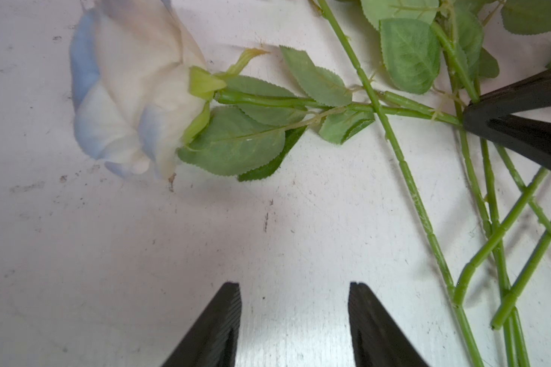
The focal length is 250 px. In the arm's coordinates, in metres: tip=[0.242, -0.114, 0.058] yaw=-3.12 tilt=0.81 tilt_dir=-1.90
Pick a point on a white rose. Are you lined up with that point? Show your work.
White rose: pixel (133, 81)
Where the gripper would land, going straight down: (263, 277)
Error right in the image: about -0.060 m
Error up in the image: about 0.070 m
Image right, in the arm's axes = (cos(yaw), sin(yaw)) = (cos(-3.12), sin(-3.12)) = (-1.000, -0.022)
Image up, in the arm's axes = (-sin(yaw), cos(yaw)) = (0.022, -1.000)
Move = error right * image right + error up * image up = -0.060 * (-1.000, -0.022) + 0.070 * (0.022, -1.000) = (0.062, -0.069) m
Goal = tip + move = (0.242, -0.114) + (0.062, -0.069) = (0.304, -0.183) m
Length of the move = sqrt(0.062^2 + (-0.069)^2) = 0.093 m
Lined up (within 0.02 m)? 0.093 >= 0.02, so no
